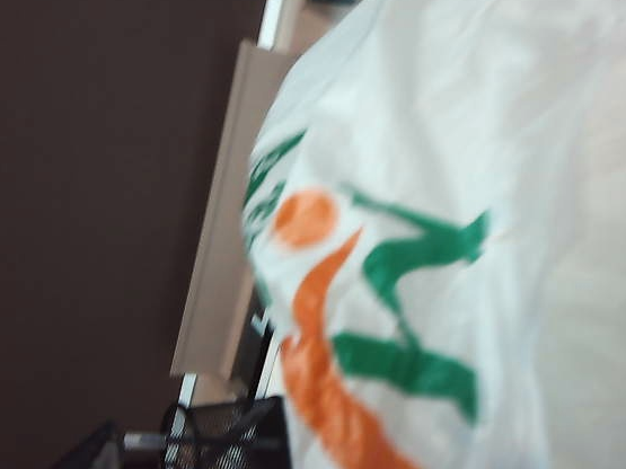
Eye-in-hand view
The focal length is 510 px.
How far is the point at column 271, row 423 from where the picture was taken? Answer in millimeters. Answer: 453 mm
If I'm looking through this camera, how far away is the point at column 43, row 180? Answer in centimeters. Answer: 46.6 cm
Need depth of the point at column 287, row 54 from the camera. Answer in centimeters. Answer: 49.9 cm
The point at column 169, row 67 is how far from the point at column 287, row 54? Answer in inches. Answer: 4.4 in
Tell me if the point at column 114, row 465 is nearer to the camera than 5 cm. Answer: no
